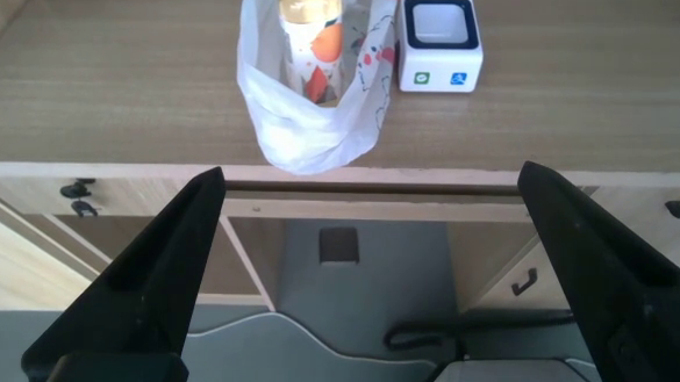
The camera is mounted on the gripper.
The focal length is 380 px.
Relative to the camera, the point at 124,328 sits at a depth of 0.07 m.
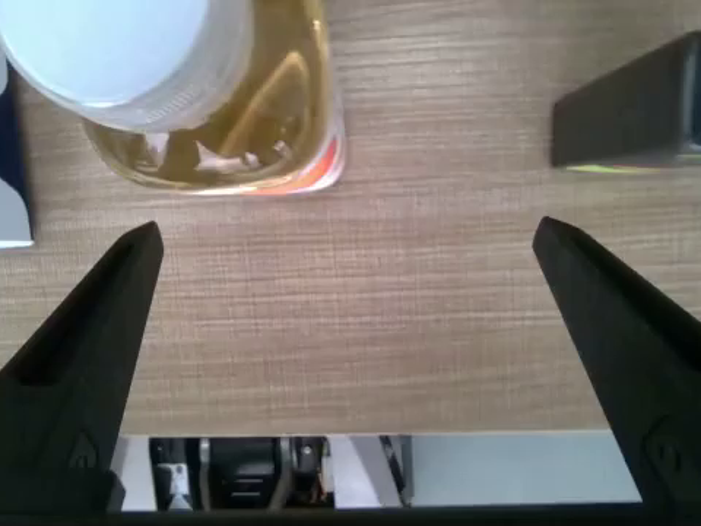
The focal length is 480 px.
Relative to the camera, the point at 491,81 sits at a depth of 0.24 m.
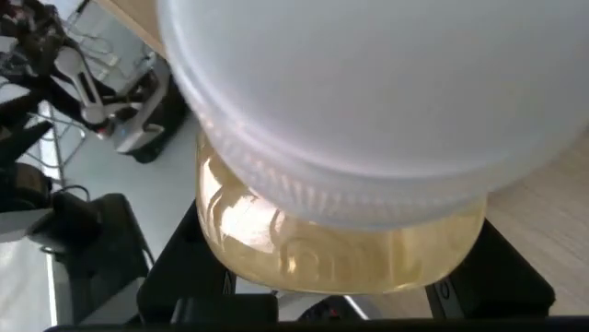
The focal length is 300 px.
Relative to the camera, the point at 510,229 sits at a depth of 0.28 m.
